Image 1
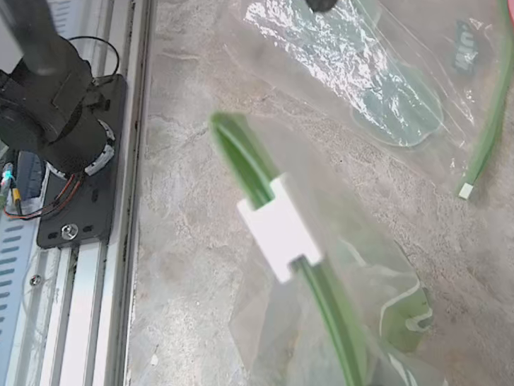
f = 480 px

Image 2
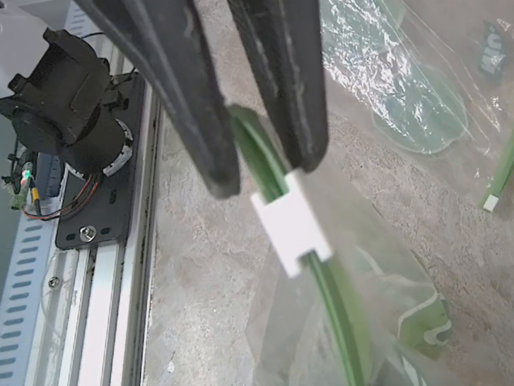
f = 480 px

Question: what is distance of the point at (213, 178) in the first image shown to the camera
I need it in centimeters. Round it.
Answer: 54 cm.

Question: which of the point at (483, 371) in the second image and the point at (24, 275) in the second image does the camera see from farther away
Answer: The point at (24, 275) in the second image.

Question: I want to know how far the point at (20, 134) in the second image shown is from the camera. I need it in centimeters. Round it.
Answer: 49 cm.

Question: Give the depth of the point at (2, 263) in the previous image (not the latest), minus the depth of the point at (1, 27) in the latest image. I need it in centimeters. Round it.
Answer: 15 cm.

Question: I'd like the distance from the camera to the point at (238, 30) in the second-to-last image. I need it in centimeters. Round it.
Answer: 60 cm.

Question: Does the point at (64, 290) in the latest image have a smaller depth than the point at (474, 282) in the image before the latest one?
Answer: Nope.

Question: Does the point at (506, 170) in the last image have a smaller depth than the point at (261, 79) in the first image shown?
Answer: Yep.

